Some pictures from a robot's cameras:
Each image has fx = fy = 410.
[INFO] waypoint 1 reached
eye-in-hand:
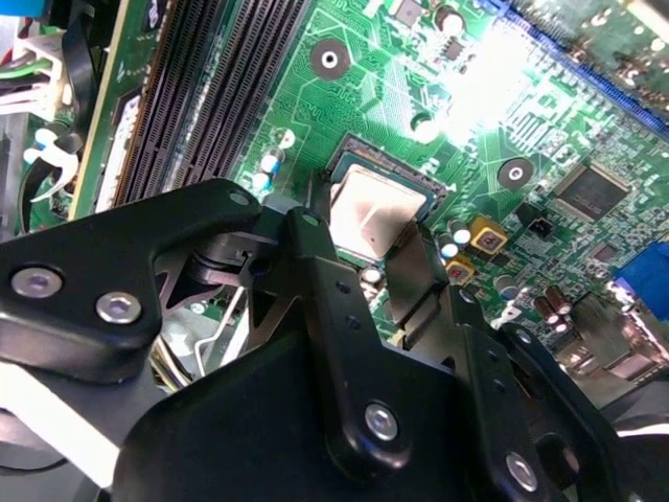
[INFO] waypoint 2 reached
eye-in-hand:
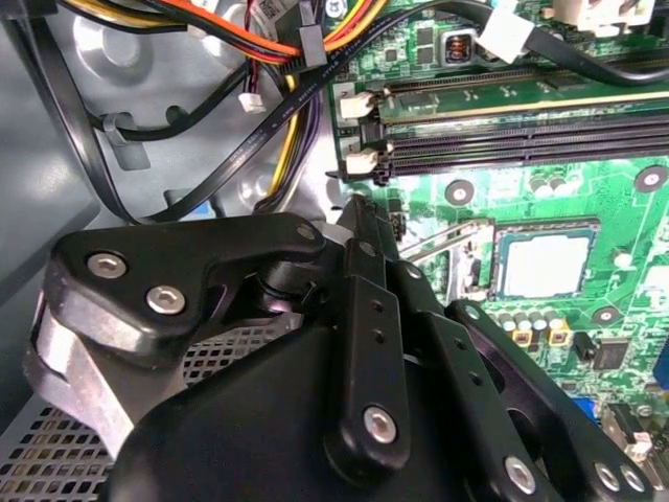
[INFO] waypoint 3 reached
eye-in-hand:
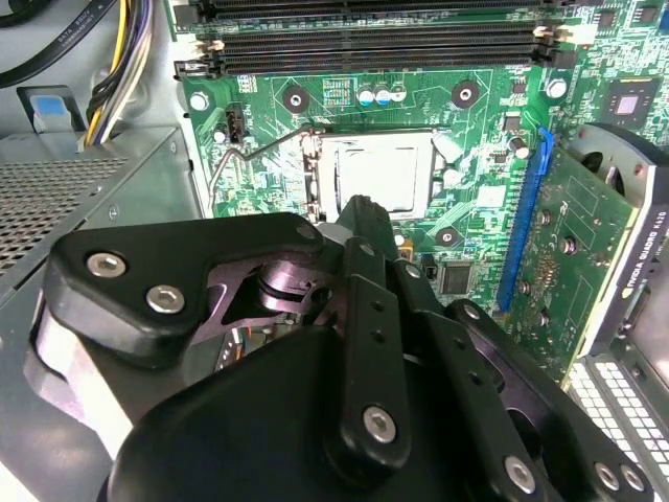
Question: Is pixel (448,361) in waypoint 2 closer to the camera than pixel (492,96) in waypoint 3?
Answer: yes

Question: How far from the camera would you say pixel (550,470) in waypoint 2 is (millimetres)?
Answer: 85 millimeters

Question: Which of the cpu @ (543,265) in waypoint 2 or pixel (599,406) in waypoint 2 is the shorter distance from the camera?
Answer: the cpu @ (543,265) in waypoint 2

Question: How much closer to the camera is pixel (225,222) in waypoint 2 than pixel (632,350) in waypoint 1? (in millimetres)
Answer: 52 millimeters

